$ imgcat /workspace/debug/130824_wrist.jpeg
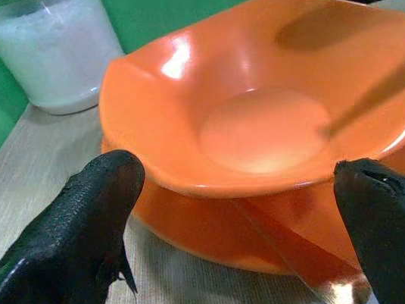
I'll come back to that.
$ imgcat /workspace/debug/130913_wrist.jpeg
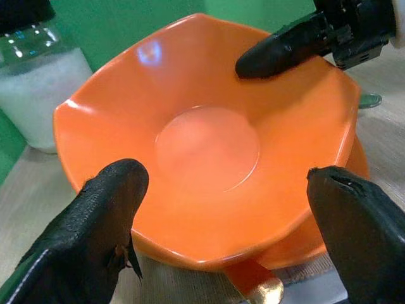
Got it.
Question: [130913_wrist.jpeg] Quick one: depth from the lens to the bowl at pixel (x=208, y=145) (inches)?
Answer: 8.8

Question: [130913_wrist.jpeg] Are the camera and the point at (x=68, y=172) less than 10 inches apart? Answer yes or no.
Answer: yes

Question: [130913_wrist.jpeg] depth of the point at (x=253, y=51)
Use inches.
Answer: 7.8

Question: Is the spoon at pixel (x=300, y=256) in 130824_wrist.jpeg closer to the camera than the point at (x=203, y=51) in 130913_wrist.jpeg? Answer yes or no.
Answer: yes

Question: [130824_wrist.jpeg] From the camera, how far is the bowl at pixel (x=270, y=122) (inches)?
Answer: 8.2

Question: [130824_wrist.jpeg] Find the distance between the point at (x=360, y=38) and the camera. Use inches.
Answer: 7.1

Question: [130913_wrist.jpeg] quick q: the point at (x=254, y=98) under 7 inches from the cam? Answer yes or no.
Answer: no

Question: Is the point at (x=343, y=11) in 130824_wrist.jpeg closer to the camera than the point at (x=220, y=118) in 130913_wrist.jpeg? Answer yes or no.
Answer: yes

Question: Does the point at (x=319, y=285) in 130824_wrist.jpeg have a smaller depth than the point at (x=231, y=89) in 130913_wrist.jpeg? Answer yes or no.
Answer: yes

